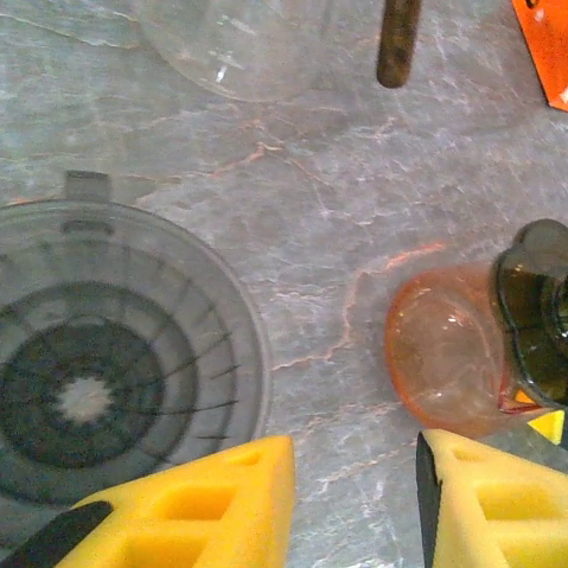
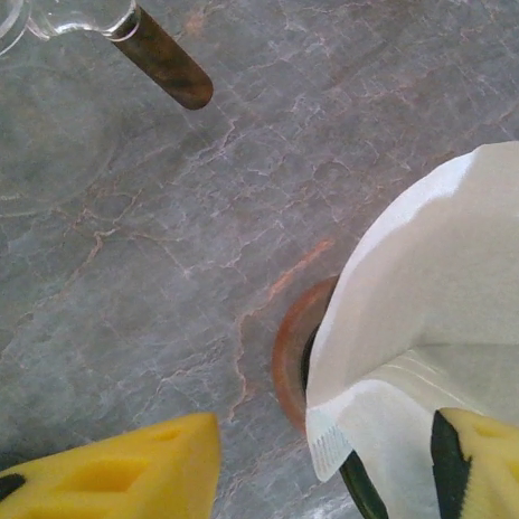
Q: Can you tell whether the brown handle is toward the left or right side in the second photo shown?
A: Left
